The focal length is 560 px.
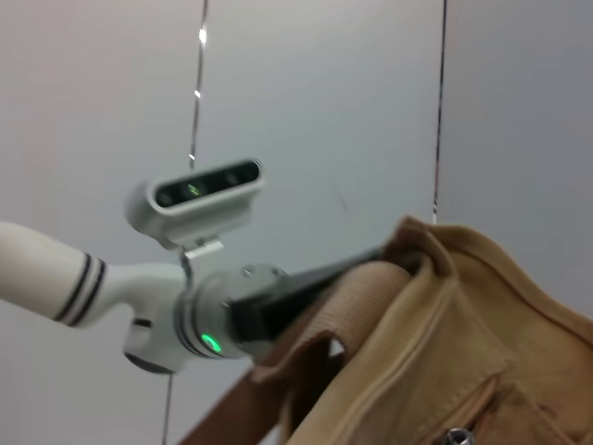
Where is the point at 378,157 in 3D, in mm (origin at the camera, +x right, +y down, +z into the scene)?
(119, -105, 881)

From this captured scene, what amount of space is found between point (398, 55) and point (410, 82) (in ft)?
0.15

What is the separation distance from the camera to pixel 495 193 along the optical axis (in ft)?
2.54

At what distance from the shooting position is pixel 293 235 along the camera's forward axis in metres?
0.85

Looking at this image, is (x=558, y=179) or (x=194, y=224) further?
(x=558, y=179)

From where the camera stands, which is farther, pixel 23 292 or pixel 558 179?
pixel 558 179

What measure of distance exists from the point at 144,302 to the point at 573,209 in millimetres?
480

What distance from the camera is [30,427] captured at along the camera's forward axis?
75.0cm

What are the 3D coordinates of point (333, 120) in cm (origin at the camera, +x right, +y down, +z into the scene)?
(4.7, -16.0, 86.6)

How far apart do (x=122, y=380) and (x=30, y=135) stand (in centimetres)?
35.6

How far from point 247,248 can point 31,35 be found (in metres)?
0.42

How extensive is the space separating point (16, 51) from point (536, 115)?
2.242ft

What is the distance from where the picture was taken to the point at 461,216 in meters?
0.85

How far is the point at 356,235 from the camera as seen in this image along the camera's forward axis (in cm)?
86.9

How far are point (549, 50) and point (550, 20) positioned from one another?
34 millimetres

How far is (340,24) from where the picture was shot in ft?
2.85

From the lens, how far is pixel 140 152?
800 mm

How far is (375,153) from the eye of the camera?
881 mm

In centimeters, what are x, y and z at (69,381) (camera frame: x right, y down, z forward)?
(-31.4, 21.3, 76.4)

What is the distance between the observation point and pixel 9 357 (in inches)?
29.43

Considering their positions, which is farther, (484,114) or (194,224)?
(484,114)
